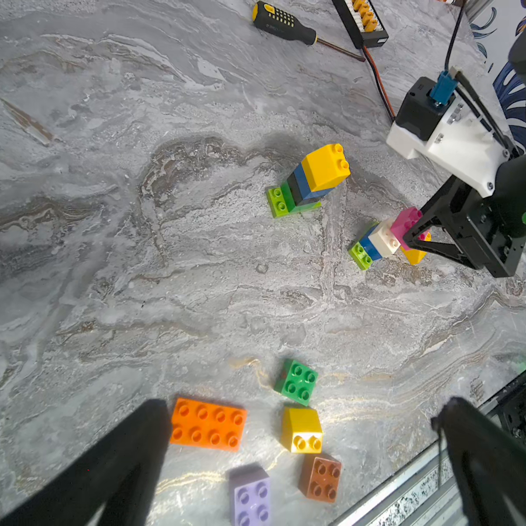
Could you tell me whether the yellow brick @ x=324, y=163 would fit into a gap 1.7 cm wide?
no
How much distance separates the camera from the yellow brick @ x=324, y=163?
28.0 cm
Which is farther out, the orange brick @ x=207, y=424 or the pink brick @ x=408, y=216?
the pink brick
